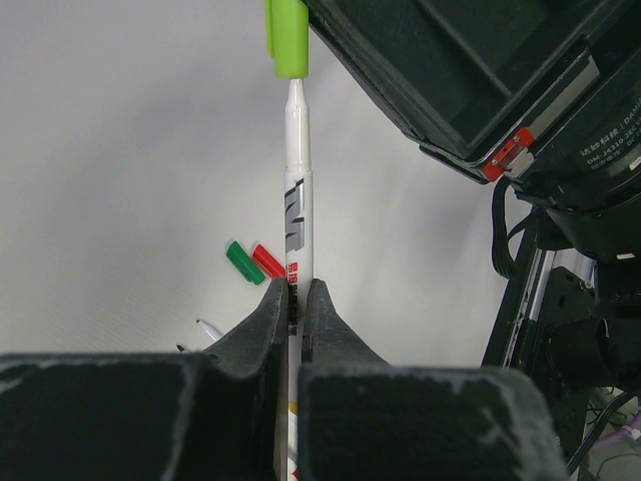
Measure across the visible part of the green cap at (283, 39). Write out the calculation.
Real span ≈ 1.3 cm
Opposite edges: (267, 39), (307, 39)
Apparent span = 307 - 267 = 40 px
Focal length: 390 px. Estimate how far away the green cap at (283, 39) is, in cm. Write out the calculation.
Distance = focal length * real span / apparent span = 390 * 1.3 / 40 = 12.7 cm
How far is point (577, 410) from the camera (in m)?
0.374
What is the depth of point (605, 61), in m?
0.126
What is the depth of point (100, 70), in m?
0.370
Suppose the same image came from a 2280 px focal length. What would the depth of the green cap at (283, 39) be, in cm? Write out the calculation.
Distance = focal length * real span / apparent span = 2280 * 1.3 / 40 = 74.1 cm
